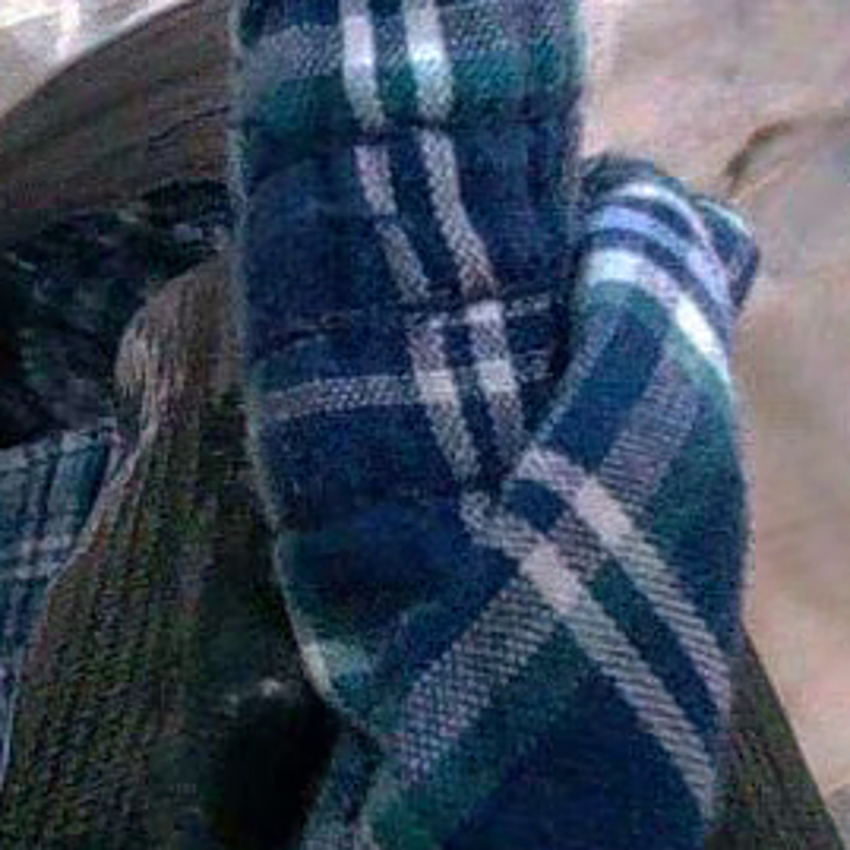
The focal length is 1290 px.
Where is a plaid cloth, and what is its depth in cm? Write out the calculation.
Pixel: (491, 393)
Opposite edges: (252, 437), (732, 409)
Apparent span = √((732 - 252)² + (437 - 409)²) = 481 px
Actual span ≈ 2.3 cm
Depth = focal length × actual span / apparent span = 1290 × 2.3 / 481 = 6.2 cm
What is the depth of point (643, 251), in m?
0.066
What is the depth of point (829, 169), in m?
0.971
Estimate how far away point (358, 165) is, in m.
0.064
